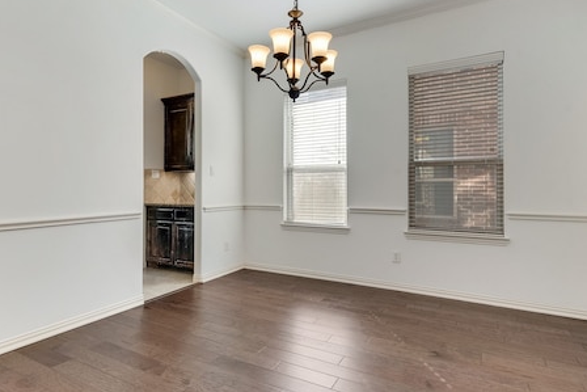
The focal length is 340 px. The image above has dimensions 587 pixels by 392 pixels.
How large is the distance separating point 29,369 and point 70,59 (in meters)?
2.24

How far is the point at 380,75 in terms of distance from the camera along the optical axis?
381 centimetres

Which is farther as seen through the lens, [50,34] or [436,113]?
[436,113]

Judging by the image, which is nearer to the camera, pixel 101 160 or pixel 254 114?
pixel 101 160

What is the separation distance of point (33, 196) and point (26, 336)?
3.31 ft

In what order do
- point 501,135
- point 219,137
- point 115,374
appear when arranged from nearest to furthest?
point 115,374 → point 501,135 → point 219,137

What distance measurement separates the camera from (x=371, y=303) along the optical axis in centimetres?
335

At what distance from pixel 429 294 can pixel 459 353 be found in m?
1.29

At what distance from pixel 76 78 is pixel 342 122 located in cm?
272

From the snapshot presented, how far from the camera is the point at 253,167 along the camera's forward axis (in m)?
4.67

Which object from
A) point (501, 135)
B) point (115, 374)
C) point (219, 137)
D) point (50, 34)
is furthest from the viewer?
point (219, 137)

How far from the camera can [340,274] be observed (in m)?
4.11

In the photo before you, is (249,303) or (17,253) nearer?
(17,253)

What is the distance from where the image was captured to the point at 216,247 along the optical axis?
4.27 meters

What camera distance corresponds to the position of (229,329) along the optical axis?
2.71 meters

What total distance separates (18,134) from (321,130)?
298cm

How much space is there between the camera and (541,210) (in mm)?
3120

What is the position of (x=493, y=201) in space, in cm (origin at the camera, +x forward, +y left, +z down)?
(335, -196, 5)

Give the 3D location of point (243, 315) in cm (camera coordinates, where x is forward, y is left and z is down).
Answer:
(302, 45, 106)

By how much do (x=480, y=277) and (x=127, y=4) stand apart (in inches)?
168

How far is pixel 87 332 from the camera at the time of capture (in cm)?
265

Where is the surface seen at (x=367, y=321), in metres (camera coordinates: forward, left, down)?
(2.90, -0.63, 1.07)

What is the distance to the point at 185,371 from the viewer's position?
2.09 metres
